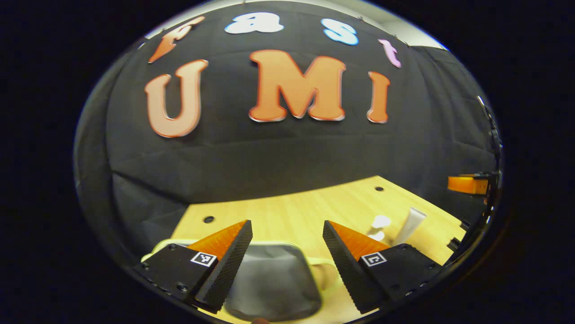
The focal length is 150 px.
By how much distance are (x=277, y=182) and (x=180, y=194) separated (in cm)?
45.7

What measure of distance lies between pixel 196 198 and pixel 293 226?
44.3 centimetres

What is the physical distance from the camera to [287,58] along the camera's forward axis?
36.0 cm

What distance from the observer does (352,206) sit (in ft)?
1.68

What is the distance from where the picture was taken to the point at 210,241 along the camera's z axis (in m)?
0.09

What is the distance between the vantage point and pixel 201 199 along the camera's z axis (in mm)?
545

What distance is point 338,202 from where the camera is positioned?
0.56 metres

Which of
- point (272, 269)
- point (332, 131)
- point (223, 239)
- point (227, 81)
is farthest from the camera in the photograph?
point (332, 131)

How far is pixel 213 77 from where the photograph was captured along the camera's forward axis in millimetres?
377

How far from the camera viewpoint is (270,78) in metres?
0.40

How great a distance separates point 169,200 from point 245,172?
0.43m

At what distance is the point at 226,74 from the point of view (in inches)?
14.83

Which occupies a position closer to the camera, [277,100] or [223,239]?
[223,239]

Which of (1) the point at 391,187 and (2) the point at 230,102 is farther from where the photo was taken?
(1) the point at 391,187

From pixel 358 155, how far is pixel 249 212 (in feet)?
1.89

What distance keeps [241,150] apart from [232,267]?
48.4 centimetres

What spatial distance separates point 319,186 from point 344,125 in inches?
12.94

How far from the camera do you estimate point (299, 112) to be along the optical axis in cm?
46.7

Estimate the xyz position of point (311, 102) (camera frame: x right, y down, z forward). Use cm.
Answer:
(8.5, -24.8, 45.7)

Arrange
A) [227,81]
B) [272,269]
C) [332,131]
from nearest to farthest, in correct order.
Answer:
1. [272,269]
2. [227,81]
3. [332,131]

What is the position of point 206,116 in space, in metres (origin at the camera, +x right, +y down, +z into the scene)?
(-0.287, -0.196, 0.430)

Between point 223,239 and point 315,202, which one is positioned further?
point 315,202

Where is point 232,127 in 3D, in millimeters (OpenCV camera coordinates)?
(-199, -154, 478)
